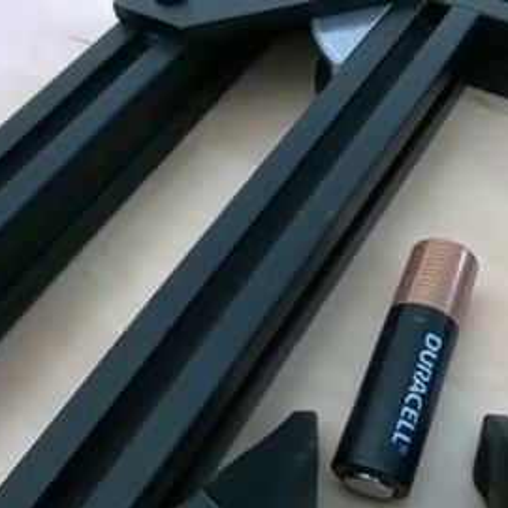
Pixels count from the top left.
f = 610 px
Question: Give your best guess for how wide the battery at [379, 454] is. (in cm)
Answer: ~1.3 cm

